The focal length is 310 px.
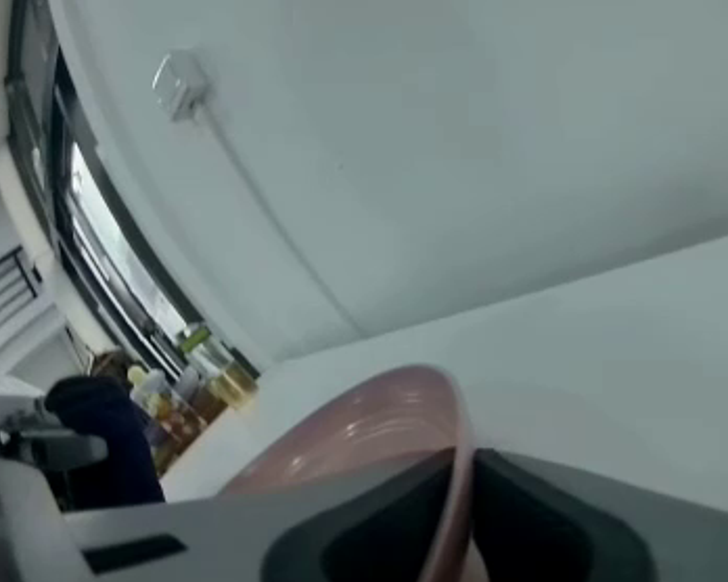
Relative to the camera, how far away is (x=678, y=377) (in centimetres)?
9.3

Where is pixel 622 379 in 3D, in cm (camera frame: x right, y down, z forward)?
(12.6, 4.7, 11.9)

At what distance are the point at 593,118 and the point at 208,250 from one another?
70.0cm

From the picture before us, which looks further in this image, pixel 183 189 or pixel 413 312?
pixel 183 189

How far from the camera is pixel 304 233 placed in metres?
0.499

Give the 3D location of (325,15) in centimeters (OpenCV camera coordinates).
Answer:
(-6.6, -31.2, 31.1)

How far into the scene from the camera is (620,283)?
0.173 meters

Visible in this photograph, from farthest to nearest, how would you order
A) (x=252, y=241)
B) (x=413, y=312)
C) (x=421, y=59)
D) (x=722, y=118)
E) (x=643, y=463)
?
(x=252, y=241)
(x=413, y=312)
(x=421, y=59)
(x=722, y=118)
(x=643, y=463)

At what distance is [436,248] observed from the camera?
38.6 centimetres

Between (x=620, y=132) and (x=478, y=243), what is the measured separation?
19.6 cm

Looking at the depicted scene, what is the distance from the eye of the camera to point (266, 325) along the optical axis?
0.702m

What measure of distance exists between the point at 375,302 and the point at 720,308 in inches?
16.98

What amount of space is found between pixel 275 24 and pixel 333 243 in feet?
1.004

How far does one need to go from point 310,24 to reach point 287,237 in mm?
303

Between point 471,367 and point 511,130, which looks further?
point 511,130

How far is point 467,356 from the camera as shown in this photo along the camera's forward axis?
0.796 ft

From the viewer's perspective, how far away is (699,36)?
0.406ft

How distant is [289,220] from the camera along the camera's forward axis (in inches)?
19.80

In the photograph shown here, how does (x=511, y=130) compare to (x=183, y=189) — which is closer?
(x=511, y=130)

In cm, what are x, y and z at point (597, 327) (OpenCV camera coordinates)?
(14.4, 2.4, 16.0)

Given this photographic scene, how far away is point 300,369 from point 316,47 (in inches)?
18.52

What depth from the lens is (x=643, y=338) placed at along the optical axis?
0.414 ft

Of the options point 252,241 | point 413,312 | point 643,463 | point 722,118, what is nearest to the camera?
point 643,463
